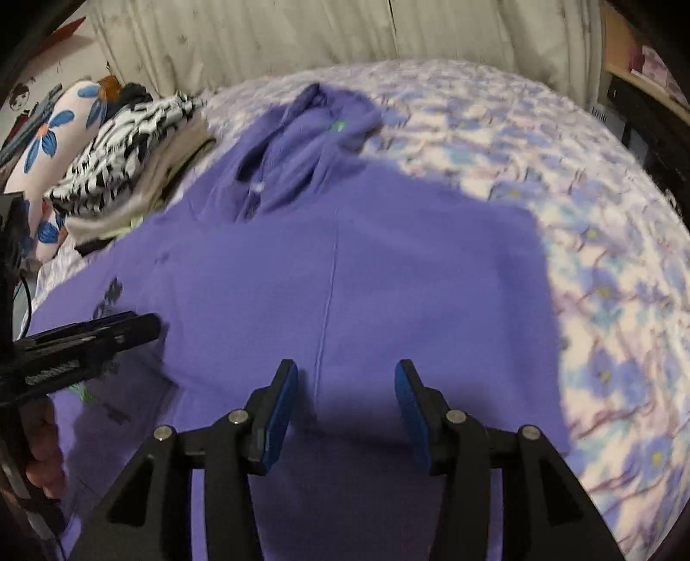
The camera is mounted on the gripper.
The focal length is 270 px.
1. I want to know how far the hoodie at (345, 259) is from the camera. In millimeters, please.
180 mm.
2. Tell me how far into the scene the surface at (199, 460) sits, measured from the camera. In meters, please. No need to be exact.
0.06 m.
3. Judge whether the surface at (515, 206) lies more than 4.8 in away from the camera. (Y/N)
Y.
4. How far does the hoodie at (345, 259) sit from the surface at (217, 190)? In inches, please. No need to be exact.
8 in.
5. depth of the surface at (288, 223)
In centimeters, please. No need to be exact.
21 cm.
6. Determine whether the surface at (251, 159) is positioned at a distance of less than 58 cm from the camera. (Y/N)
Y.
